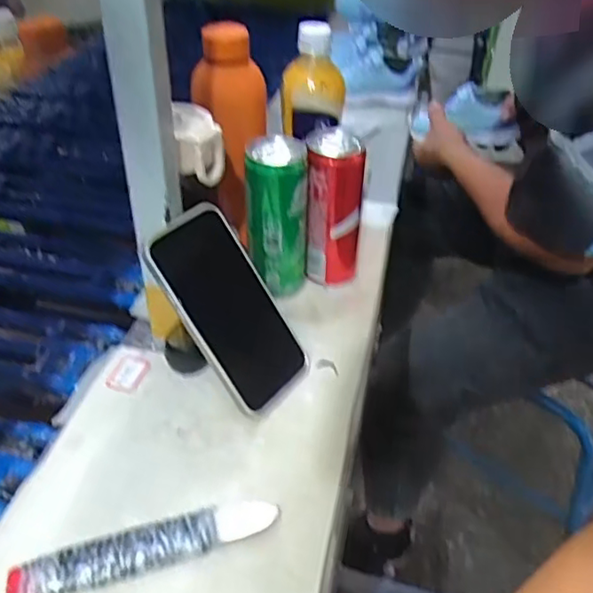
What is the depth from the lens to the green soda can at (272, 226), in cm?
57.9
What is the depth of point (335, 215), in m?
0.575
